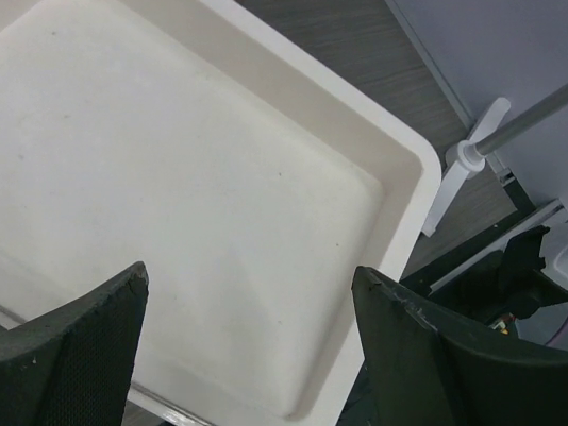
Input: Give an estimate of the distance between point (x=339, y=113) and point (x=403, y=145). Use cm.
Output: 4.3 cm
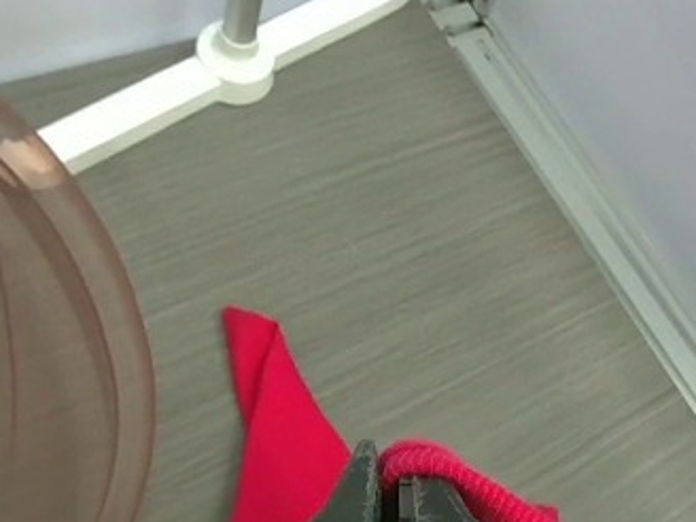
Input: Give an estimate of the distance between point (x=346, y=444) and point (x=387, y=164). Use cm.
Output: 22.6 cm
